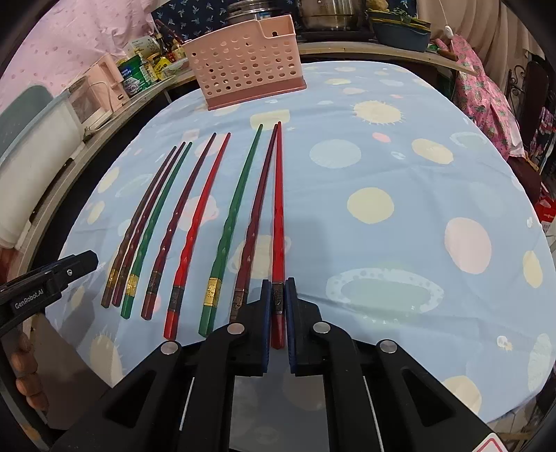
Q1. How much distance separates the camera from the point at 345,132? Use millimetres.
A1. 207 mm

Q2. Which is the far one, the point at 401,174 or the point at 156,182?
A2. the point at 156,182

Q3. If I drew a straight line from the point at 128,272 to the point at 284,260, how long would it be? Use millimetres.
A3. 150 mm

Q4. How far would I have to move to get from the point at 401,174 to the point at 340,206 in a straight line? Use millimetres.
A4. 67 mm

Q5. Estimate the camera's range to the point at 340,206. Use millimetres.
A5. 155 mm

Q6. At what distance from the camera does the point at 128,272 appear? Use millimetres.
A6. 166 mm

Q7. distance camera the point at 284,260
Use millimetres.
A7. 141 mm

